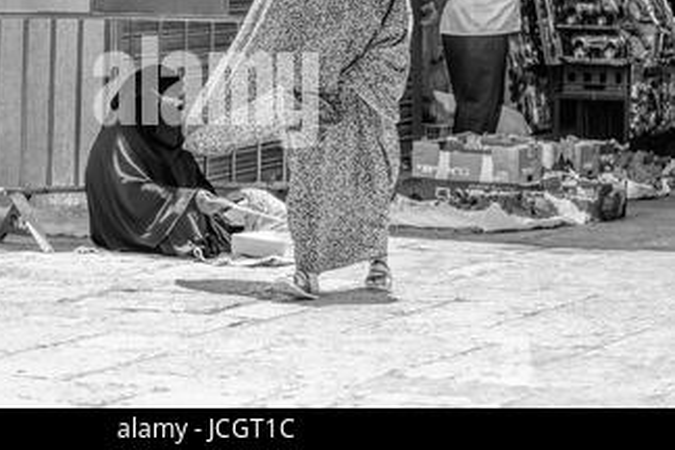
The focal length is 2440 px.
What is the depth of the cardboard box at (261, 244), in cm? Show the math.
Opposite edges: (231, 245), (291, 243)
True size ~ 25.9 cm
Size in pixels = sqrt((291 - 231)**2 + (245 - 243)**2) = 60 px
Distance from the camera = focal length * true size / size in pixels = 2440 * 25.9 / 60 = 1053.3 cm
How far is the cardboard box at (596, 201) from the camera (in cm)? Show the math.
Opposite edges: (566, 193), (627, 193)
True size ~ 30.0 cm
Size in pixels = 627 - 566 = 61 px
Distance from the camera = focal length * true size / size in pixels = 2440 * 30.0 / 61 = 1200.0 cm
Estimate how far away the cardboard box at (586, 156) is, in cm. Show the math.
Opposite edges: (560, 151), (614, 151)
True size ~ 27.6 cm
Size in pixels = 614 - 560 = 54 px
Distance from the camera = focal length * true size / size in pixels = 2440 * 27.6 / 54 = 1247.1 cm
